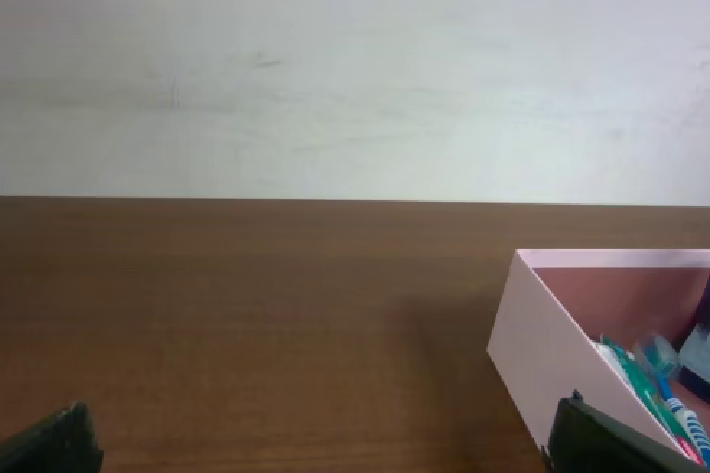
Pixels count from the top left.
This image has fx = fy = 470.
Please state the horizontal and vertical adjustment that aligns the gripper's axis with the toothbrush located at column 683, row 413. right by 0.236 metres / down by 0.152 metres
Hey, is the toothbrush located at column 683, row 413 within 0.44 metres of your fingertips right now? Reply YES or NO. YES
